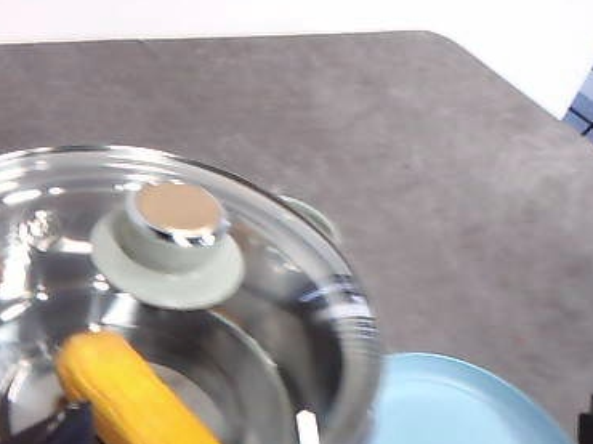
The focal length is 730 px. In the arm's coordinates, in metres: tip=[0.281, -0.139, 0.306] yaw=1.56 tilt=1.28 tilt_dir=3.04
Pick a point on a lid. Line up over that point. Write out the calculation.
Lid: at (58, 292)
Where the gripper would land: below the image
Error right in the image ≈ -0.109 m
Error up in the image ≈ 0.234 m
Image right, in the arm's axes = (cos(yaw), sin(yaw)) = (cos(1.56), sin(1.56)) = (0.011, 1.000)
Image up, in the arm's axes = (-sin(yaw), cos(yaw)) = (-1.000, 0.011)
Move = error right × image right + error up × image up = -0.109 × (0.011, 1.000) + 0.234 × (-1.000, 0.011) = (-0.235, -0.106) m
New position = tip + move = (0.281, -0.139) + (-0.235, -0.106) = (0.046, -0.245) m
Distance to move = √((-0.235)² + (-0.106)²) = 0.258 m
Lined up to begin with (within 0.02 m)? 0.258 ≥ 0.02, so no
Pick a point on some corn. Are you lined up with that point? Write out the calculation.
Corn: at (145, 412)
Where the gripper would land: below the image
Error right in the image ≈ -0.042 m
Error up in the image ≈ 0.132 m
Image right, in the arm's axes = (cos(yaw), sin(yaw)) = (cos(1.56), sin(1.56)) = (0.011, 1.000)
Image up, in the arm's axes = (-sin(yaw), cos(yaw)) = (-1.000, 0.011)
Move = error right × image right + error up × image up = -0.042 × (0.011, 1.000) + 0.132 × (-1.000, 0.011) = (-0.132, -0.041) m
New position = tip + move = (0.281, -0.139) + (-0.132, -0.041) = (0.149, -0.180) m
Distance to move = √((-0.132)² + (-0.041)²) = 0.138 m
Lined up (within 0.02 m)? 0.138 ≥ 0.02, so no
